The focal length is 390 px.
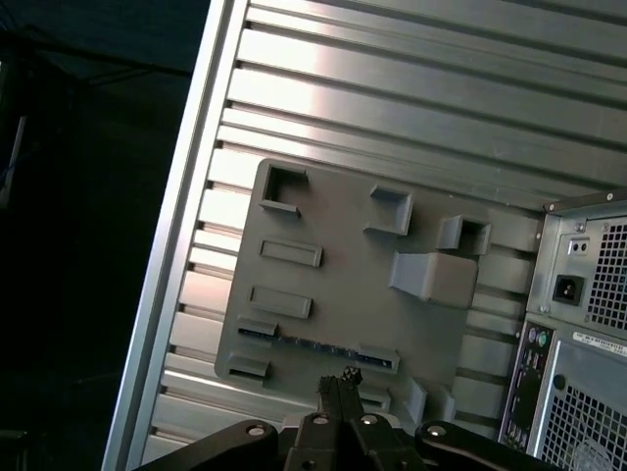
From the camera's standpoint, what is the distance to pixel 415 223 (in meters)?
0.360

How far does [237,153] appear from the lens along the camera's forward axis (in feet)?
1.219

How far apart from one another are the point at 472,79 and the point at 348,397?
0.340m

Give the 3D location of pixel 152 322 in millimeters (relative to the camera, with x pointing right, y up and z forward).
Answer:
(-152, -77, 367)

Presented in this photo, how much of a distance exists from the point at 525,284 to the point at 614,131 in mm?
168

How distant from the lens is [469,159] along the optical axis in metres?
0.366

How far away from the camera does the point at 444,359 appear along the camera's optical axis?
0.356 metres

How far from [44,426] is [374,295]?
1.263 meters

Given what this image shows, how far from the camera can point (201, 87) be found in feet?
1.224

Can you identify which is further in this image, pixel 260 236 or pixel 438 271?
pixel 260 236

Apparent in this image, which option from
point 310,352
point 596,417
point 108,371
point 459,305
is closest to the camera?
point 459,305

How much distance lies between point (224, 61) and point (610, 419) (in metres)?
0.413

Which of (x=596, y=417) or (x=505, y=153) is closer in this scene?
(x=596, y=417)

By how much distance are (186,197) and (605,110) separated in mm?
408

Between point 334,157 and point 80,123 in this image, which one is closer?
point 334,157

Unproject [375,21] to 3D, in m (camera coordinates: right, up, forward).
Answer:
(0.061, 0.212, 0.372)

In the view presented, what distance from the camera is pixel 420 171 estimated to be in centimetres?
36.7

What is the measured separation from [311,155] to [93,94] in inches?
43.71

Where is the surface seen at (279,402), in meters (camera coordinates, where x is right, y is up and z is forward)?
(-0.030, -0.151, 0.360)

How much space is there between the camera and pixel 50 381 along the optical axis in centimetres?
114.7

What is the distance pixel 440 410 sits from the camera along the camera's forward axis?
326 millimetres

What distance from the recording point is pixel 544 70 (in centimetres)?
36.7

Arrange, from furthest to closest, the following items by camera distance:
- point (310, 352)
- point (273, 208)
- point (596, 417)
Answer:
point (310, 352), point (273, 208), point (596, 417)
